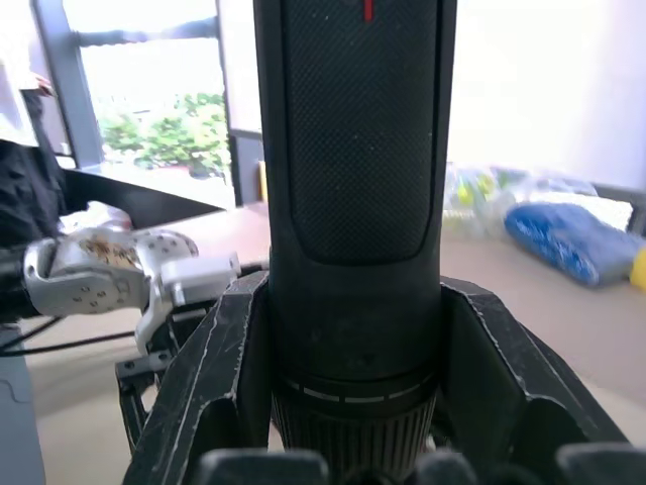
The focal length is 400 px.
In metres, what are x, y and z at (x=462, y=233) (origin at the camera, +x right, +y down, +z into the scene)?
(0.224, -0.008, 0.641)

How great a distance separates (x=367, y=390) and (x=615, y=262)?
0.565 m

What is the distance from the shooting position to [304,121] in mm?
62

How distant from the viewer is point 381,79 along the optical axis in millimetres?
60

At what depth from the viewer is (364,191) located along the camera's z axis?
0.210 feet

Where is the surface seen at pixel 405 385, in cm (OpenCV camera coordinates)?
(1.6, 2.8, 7.6)

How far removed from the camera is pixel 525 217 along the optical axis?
1.914ft

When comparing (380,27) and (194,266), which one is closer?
(380,27)

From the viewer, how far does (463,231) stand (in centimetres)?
64.1

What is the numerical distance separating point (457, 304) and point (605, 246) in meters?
0.555

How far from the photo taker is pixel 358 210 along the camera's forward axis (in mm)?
65

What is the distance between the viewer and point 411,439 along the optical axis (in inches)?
3.23

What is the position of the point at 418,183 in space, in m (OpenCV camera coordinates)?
(0.016, -0.009, 0.066)

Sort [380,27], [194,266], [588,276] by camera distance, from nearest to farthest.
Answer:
[380,27] < [194,266] < [588,276]

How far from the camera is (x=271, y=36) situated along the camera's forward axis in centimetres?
6.1

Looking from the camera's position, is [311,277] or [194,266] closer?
[311,277]

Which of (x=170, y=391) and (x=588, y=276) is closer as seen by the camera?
(x=170, y=391)

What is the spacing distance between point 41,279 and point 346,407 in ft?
0.928

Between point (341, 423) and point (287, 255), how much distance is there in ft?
0.114

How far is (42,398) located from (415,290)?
0.361 metres

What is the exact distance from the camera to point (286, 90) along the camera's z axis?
62 millimetres

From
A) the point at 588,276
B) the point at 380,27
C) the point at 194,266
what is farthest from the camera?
the point at 588,276
